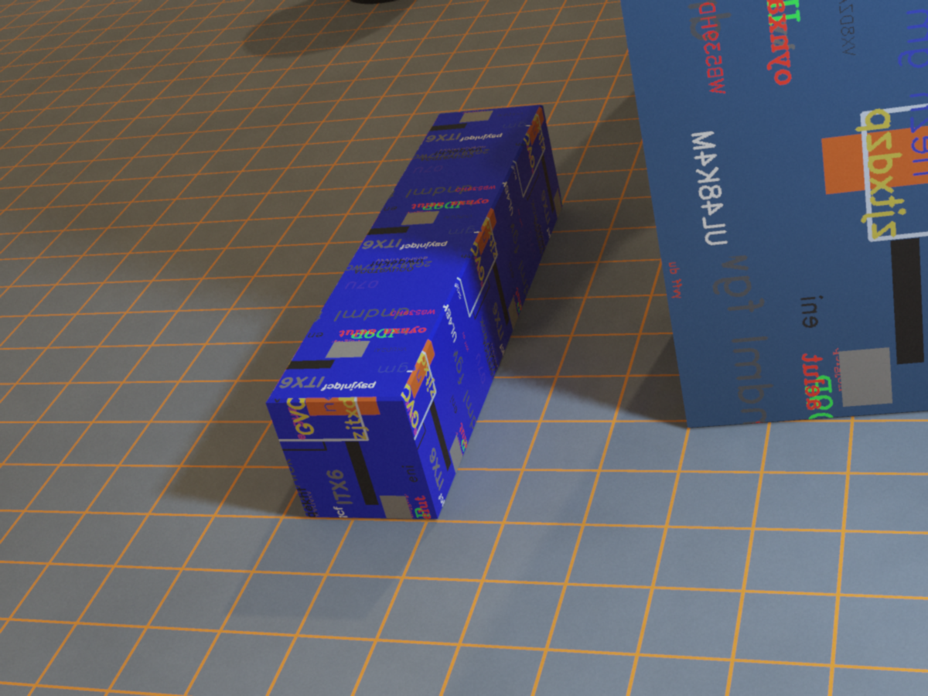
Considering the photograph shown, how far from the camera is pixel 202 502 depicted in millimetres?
407

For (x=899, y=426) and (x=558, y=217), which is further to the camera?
(x=558, y=217)

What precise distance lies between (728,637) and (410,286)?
0.14 meters

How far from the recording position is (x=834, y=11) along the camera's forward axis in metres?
0.31

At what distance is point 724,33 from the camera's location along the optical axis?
0.32 meters

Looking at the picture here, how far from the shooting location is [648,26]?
322 mm

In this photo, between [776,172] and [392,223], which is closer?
[776,172]

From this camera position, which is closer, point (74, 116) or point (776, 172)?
point (776, 172)

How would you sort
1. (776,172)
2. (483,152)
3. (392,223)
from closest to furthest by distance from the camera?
(776,172) < (392,223) < (483,152)

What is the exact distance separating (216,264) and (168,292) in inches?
0.89

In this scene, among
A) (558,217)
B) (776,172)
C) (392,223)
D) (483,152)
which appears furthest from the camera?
(558,217)

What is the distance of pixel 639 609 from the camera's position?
13.14 inches

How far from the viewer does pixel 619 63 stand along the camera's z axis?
0.61 m

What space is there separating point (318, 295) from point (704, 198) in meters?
0.19

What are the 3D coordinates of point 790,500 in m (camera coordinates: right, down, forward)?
(0.083, 0.039, 0.354)

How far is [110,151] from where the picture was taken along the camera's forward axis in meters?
0.65

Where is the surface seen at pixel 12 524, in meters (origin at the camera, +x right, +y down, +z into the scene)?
(-0.136, 0.053, 0.418)

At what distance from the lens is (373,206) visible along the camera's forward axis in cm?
54.4

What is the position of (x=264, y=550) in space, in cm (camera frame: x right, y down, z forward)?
(-5.5, 5.6, 38.3)

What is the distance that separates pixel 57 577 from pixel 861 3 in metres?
0.26

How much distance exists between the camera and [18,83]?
764 millimetres

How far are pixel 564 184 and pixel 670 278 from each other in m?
0.17

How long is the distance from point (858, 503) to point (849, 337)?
44 mm
